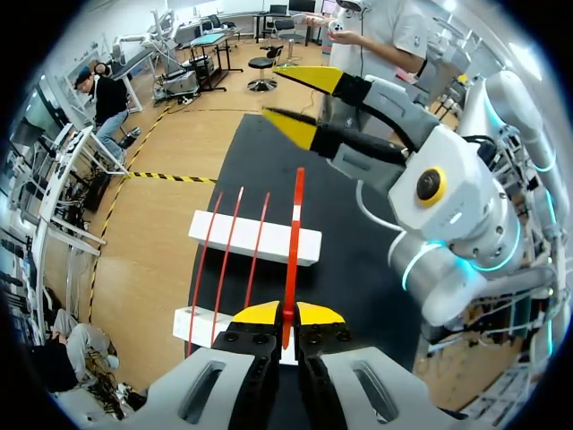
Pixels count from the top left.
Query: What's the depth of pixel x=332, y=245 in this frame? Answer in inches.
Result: ~19.6 in.
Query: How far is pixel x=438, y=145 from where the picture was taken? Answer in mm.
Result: ~94 mm.
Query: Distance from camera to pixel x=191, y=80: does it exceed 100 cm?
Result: Yes.
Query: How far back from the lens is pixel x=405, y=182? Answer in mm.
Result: ~128 mm.
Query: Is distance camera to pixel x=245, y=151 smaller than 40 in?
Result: Yes.
